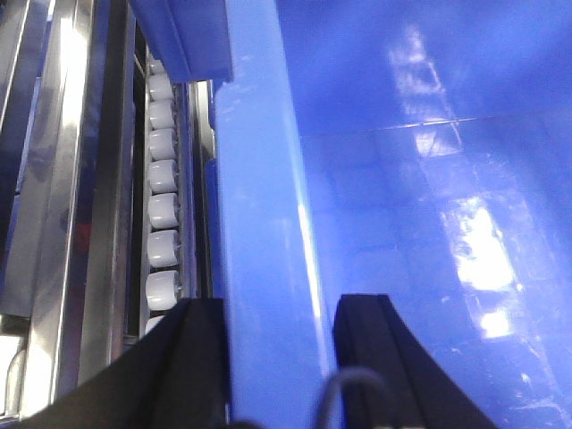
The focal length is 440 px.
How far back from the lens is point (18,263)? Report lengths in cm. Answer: Approximately 34.0 centimetres.
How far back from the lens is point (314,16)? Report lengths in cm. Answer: Approximately 22.7 centimetres.
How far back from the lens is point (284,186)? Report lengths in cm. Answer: Approximately 10.6 centimetres.
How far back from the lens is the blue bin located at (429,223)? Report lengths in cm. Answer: Approximately 29.1 centimetres.
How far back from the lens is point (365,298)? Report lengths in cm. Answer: Approximately 10.3 centimetres.
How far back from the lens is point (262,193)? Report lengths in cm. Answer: Approximately 10.6 centimetres.
